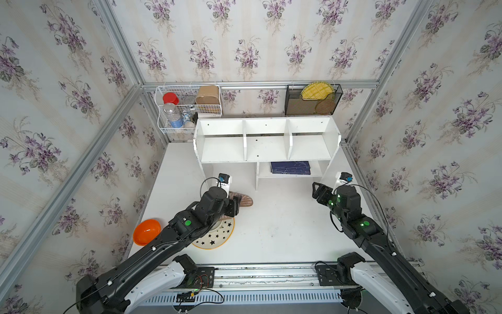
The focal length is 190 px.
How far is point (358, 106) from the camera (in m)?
1.085
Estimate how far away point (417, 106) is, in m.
0.806
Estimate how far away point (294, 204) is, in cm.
94.9
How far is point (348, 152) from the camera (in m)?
1.206
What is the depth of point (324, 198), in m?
0.709
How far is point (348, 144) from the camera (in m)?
1.289
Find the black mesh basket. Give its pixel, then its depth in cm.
(295, 105), 97.4 cm
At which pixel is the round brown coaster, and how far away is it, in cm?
(325, 106), 98.9 cm
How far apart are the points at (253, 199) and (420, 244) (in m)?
0.722
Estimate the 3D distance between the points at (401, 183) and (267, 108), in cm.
76.2
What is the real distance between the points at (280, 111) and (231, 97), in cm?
29.3
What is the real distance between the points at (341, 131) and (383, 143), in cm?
28.5
